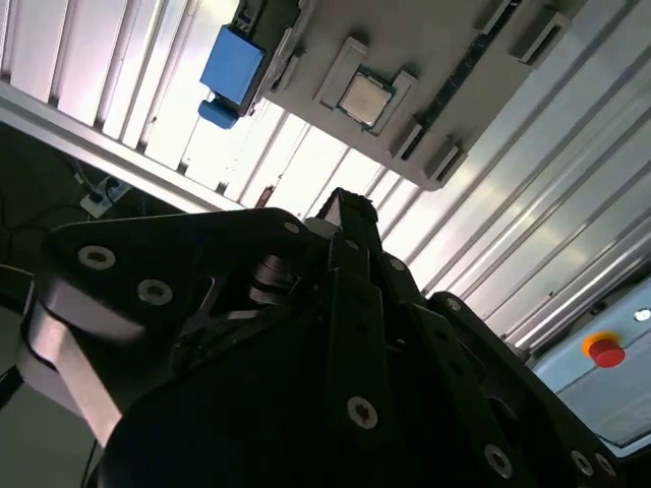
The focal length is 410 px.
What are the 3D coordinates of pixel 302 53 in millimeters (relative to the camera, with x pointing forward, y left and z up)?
(312, 16, 146)

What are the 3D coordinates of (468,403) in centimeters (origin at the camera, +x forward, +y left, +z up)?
(7.5, -2.7, -3.0)

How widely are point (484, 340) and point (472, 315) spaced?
11 millimetres

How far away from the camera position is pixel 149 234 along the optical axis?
0.086 meters

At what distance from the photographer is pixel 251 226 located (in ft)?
0.349

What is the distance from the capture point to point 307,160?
1.209ft

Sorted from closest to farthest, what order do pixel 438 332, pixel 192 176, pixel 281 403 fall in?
pixel 281 403 < pixel 438 332 < pixel 192 176

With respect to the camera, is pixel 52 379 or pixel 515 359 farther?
pixel 515 359

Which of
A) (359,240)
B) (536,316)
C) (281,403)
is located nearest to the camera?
(281,403)

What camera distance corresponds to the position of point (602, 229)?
392 mm

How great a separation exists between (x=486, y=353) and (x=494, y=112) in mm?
280

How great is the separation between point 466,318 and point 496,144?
0.927 feet

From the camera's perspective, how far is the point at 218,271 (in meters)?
0.096

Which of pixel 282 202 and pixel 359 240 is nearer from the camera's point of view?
pixel 359 240

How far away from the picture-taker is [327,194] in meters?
0.386

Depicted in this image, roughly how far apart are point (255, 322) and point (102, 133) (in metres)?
0.347

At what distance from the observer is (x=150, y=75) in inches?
13.21

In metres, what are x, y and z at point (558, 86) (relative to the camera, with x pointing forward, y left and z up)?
(0.326, -0.192, 0.127)

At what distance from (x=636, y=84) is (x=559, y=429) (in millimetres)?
352

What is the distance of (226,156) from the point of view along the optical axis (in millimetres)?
370

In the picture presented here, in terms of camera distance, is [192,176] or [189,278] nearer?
[189,278]

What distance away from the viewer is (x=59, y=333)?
7.1 cm

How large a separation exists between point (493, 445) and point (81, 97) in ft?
1.314
